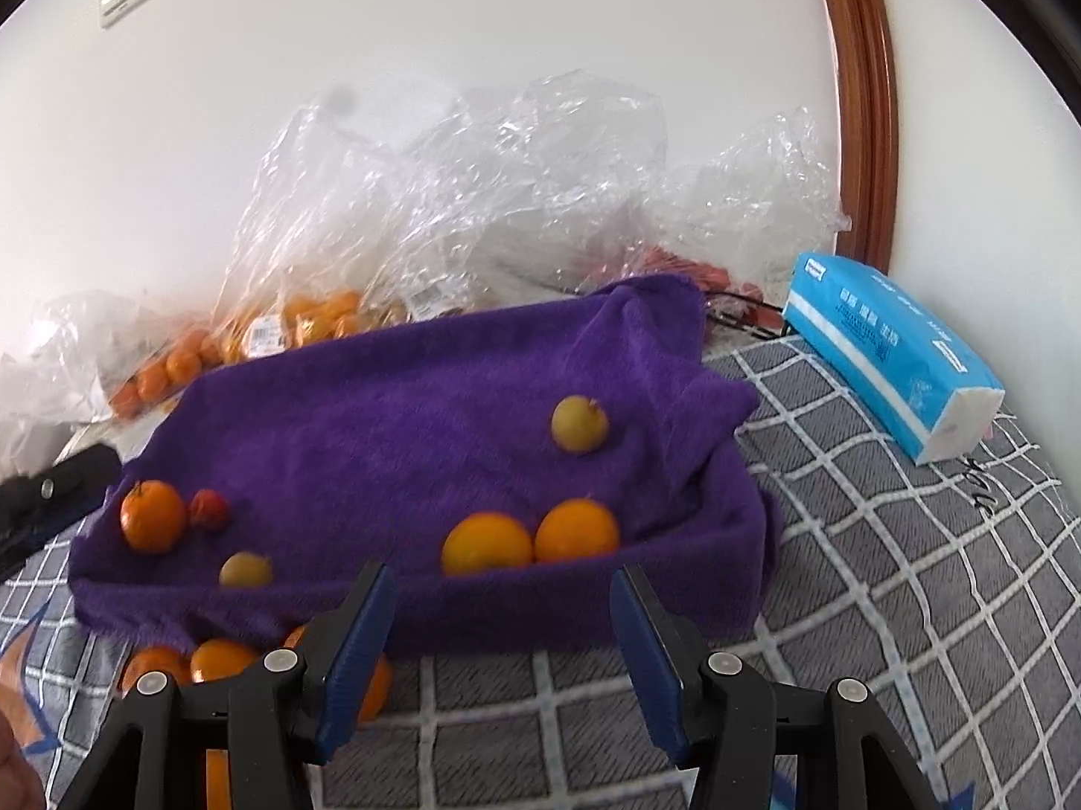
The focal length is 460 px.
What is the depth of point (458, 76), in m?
0.315
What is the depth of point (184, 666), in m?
0.138
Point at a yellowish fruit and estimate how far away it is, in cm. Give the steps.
Pixel: (578, 421)
Edge pixels: (579, 396), (579, 454)
Size in the image = 454 - 396 = 58 px
Physical size: about 2.8 cm
Depth = focal length * physical size / size in the image = 460 * 2.8 / 58 = 22.2 cm
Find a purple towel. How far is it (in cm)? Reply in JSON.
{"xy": [346, 454], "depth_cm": 25.1}
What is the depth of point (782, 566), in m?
0.158
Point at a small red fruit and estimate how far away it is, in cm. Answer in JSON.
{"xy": [210, 508], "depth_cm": 20.8}
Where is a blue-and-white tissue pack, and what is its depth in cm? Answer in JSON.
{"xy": [838, 320], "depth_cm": 22.2}
